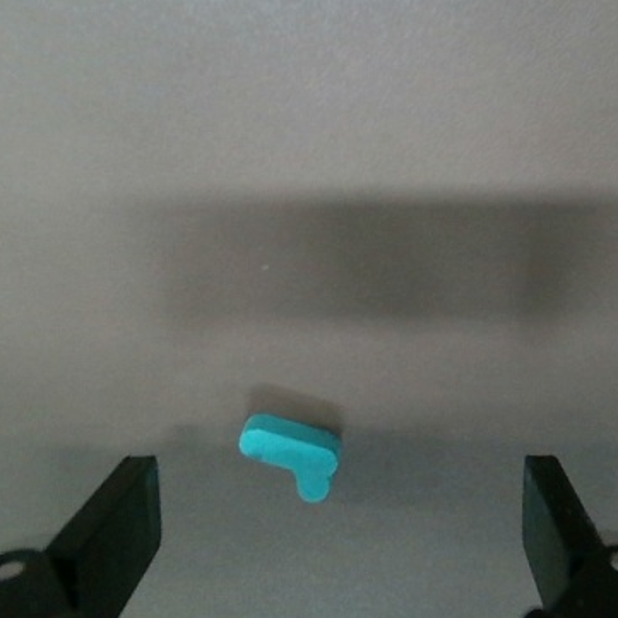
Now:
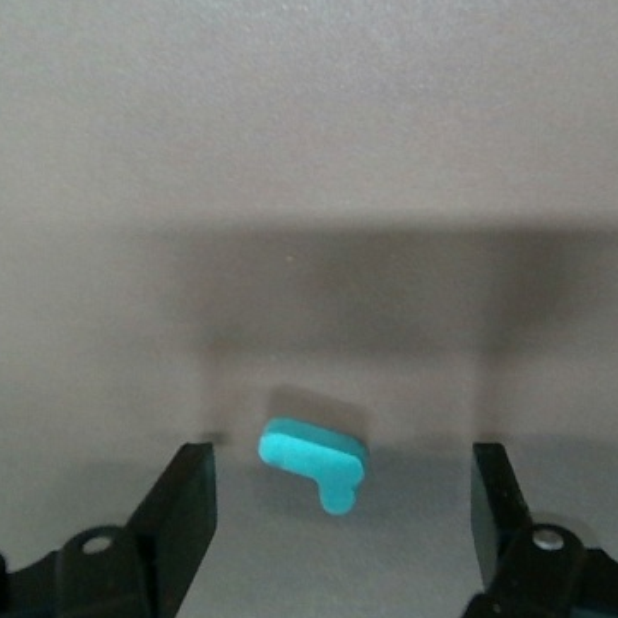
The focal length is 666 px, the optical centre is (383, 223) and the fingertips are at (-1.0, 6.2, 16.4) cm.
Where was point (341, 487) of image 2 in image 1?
[317, 477]
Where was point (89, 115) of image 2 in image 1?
[84, 101]
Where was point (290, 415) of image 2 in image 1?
[270, 410]
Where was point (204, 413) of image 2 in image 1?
[186, 398]
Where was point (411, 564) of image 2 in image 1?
[385, 546]
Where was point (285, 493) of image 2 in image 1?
[265, 483]
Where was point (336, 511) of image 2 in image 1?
[312, 498]
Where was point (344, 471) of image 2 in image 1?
[319, 463]
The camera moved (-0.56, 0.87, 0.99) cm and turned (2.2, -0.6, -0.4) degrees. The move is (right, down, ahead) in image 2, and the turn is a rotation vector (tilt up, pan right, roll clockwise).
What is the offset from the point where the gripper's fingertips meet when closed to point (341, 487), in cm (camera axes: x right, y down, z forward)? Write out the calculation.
In image 1: (317, 477)
Lens distortion: small
With the camera's turn undone = (317, 477) rotated by (-2.2, 0.6, 0.4) degrees = (321, 506)
Parallax in x = 321 - 341 = -20 px
Pixels from centre = 321 - 383 = -62 px
Depth = (focal length · move right - pixels from centre · move ahead) / parallax = (666 · (-0.56) - (-62) · 0.99) / (-20) = (-372.96 - (-61.38)) / (-20) = -311.58 / (-20) = 15.6 cm
Right of the camera = (x - centre x) · depth / focal length = (341 - 383) · 15.6 / 666 = -1.0 cm
Down from the camera = (y - centre y) · depth / focal length = (487 - 223) · 15.6 / 666 = 6.2 cm
From the fingertips = (right, down, depth) - fingertips = (-1.0, 6.2, 15.6) - (-1.0, 6.2, 16.4) = (0.0, 0.0, -0.8) cm
Would closing now pinch that exact spot? yes
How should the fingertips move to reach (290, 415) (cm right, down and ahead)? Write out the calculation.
In image 1: (270, 410)
Lens distortion: small
With the camera's turn undone = (270, 410) rotated by (-2.2, 0.6, 0.4) degrees = (274, 437)
Parallax in y = 437 - 415 = 22 px
Pixels from centre = 437 - 223 = 214 px
Depth = (focal length · move down - pixels from centre · move ahead) / parallax = (666 · 0.87 - 214 · 0.99) / 22 = (579.42 - 211.86) / 22 = 367.56 / 22 = 16.7 cm
Right of the camera = (x - centre x) · depth / focal length = (290 - 383) · 16.7 / 666 = -2.3 cm
Down from the camera = (y - centre y) · depth / focal length = (415 - 223) · 16.7 / 666 = 4.8 cm
From the fingertips = (right, down, depth) - fingertips = (-2.3, 4.8, 16.7) - (-1.0, 6.2, 16.4) = (-1.3, -1.4, 0.3) cm
Would closing now pinch that exact spot? maybe
